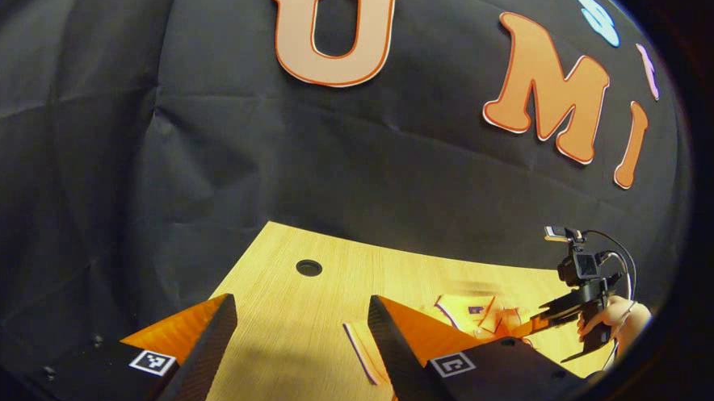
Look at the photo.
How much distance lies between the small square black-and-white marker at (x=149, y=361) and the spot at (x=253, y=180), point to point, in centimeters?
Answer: 55.7 cm
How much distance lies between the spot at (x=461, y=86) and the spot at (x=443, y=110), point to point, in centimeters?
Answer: 7.1 cm
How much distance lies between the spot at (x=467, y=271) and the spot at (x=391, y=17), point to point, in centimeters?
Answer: 67.5 cm
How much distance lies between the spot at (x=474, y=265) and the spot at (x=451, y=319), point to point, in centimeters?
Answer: 24.3 cm
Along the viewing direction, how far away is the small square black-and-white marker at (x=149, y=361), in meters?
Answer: 0.050 m
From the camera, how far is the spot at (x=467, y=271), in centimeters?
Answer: 60.7 cm
